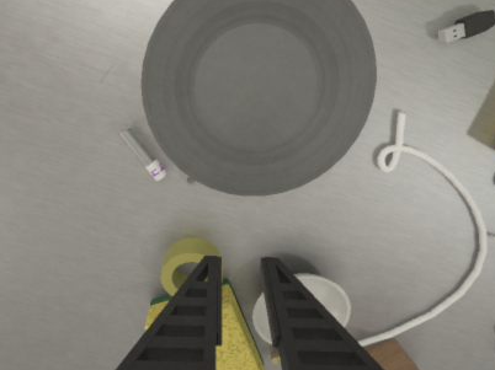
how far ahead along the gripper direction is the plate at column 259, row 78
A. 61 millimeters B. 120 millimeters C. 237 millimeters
B

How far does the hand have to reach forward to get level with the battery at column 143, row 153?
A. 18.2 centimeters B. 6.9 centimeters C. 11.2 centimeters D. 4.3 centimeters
C

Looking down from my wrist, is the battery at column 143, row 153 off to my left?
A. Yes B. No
A

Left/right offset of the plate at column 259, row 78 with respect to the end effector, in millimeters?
19 millimeters right

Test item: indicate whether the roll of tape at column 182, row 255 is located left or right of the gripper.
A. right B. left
B

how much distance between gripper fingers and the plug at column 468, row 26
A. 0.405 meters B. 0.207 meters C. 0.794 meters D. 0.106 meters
B

